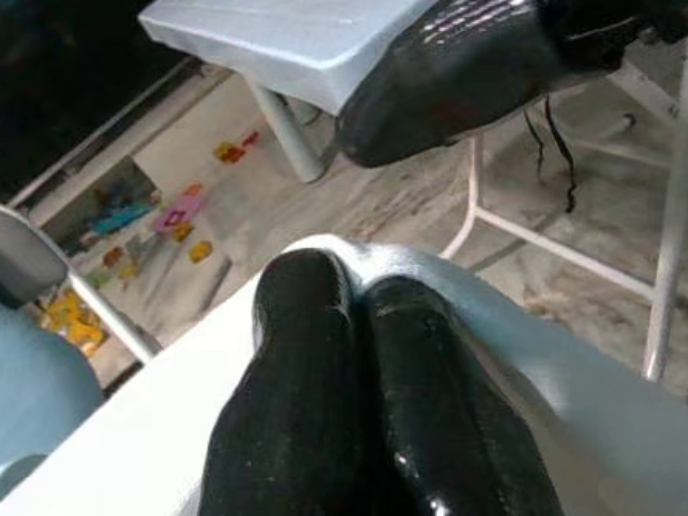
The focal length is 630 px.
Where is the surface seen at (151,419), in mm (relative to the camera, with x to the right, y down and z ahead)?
(-34, 28, 108)

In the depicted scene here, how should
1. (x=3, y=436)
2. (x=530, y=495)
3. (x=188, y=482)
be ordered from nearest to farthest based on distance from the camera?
(x=530, y=495), (x=188, y=482), (x=3, y=436)

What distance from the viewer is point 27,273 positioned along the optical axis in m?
0.79

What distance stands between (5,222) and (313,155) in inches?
41.85

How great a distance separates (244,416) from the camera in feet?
0.20

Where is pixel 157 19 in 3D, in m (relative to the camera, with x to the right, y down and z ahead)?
(-0.270, -0.344, 0.886)

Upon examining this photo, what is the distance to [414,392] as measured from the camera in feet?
0.21

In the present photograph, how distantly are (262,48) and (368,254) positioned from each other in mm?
413

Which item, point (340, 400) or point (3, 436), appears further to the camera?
point (3, 436)

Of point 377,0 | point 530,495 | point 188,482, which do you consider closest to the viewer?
point 530,495

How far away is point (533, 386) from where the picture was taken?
9.3 cm

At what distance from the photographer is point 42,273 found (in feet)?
2.61

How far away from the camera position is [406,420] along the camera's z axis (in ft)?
0.20

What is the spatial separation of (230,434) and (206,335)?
54mm

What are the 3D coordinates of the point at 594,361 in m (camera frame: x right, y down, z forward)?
(0.039, 0.016, 0.100)

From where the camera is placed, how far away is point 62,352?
0.76 meters

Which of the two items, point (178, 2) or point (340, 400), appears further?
point (178, 2)

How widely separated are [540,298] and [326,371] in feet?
3.59

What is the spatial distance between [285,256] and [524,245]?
3.814 feet

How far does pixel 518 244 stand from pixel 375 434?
1.20 meters

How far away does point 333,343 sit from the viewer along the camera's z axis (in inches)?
2.69

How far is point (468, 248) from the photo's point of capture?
1277 millimetres

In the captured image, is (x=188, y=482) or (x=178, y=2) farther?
(x=178, y=2)
